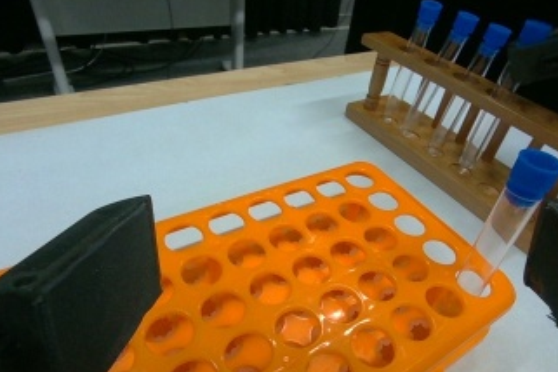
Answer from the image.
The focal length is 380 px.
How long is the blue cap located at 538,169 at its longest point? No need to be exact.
22 millimeters
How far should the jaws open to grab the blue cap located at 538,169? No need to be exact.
15 millimeters
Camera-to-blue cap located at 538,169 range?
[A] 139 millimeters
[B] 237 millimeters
[A]
